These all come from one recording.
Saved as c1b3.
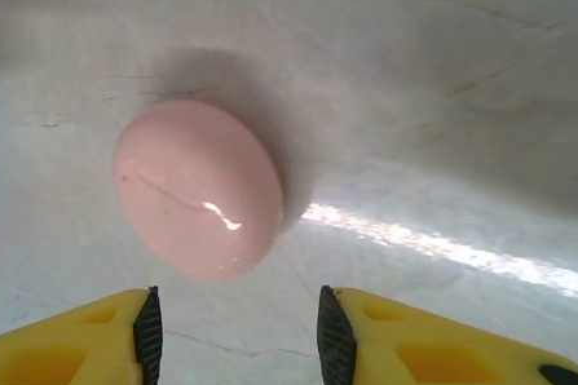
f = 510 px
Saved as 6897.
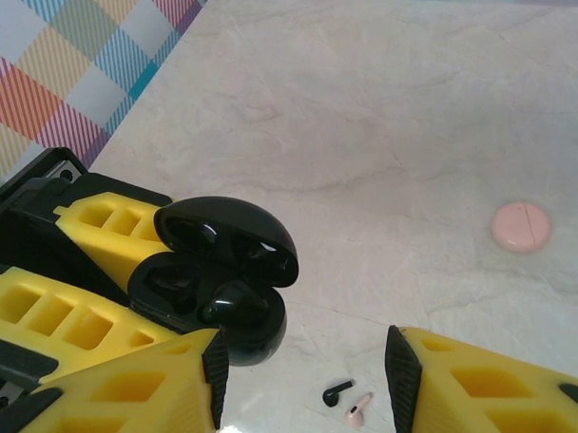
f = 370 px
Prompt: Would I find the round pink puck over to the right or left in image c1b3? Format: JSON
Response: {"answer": "left"}

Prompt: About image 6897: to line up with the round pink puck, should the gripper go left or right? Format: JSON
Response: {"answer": "right"}

